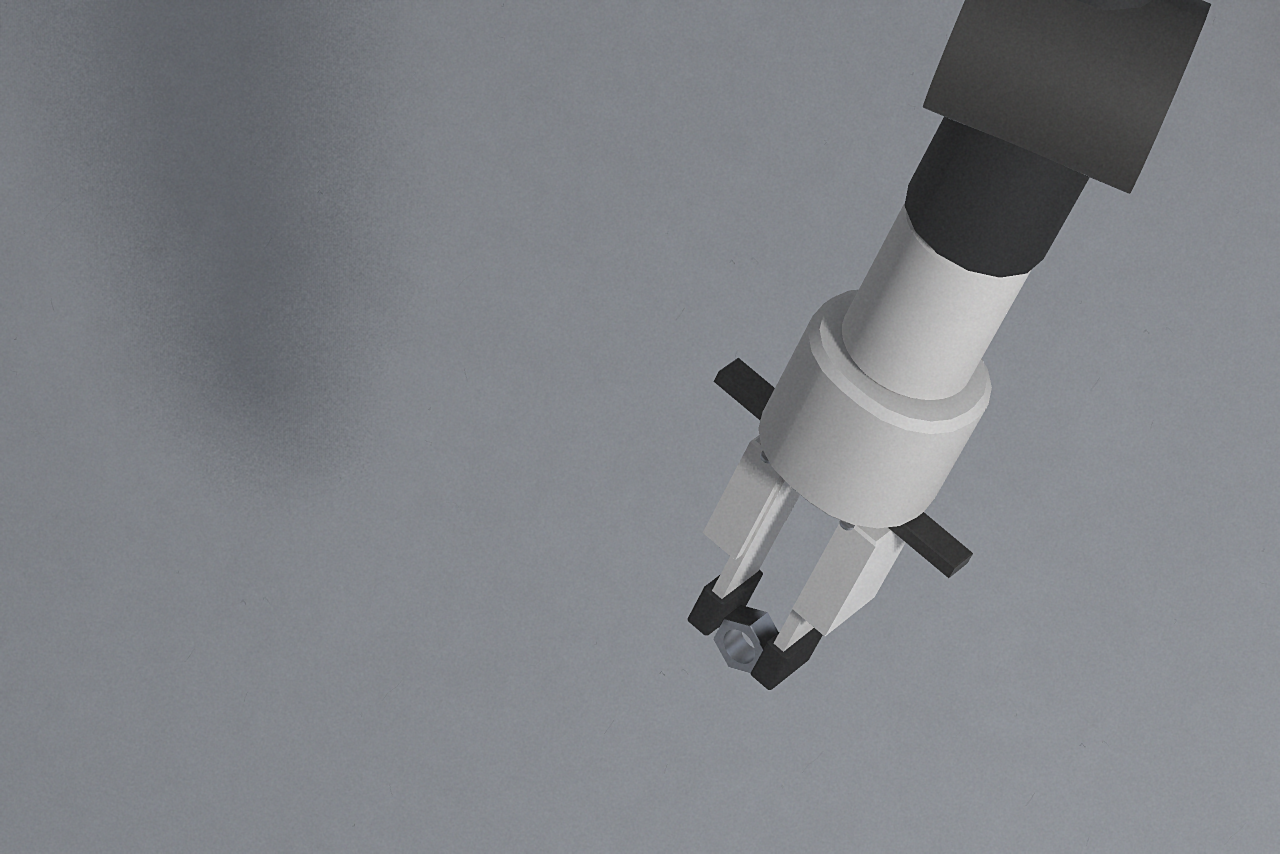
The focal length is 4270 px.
Prompt: How far off is the nut @ (734, 639) from whoever took this picture in m?
Response: About 1.45 m.

Prompt: Determine the distance from the spot at (693, 255) to the nut @ (734, 639). Measure in m.
Response: About 0.39 m.

Prompt: Range to the spot at (937, 228) in m?
Response: About 1.29 m.

Prompt: Tell me if the spot at (389, 778) is farther away than the spot at (956, 37).
Response: Yep.

Prompt: Please tell me the depth of the spot at (693, 255) as seen from the camera. Measure in m.
Response: About 1.81 m.

Prompt: What's the z-distance of the spot at (125, 634) from the camera in m?
Response: About 1.78 m.

Prompt: i need the depth for the spot at (792, 662)
Measure in m.
Response: About 1.43 m.

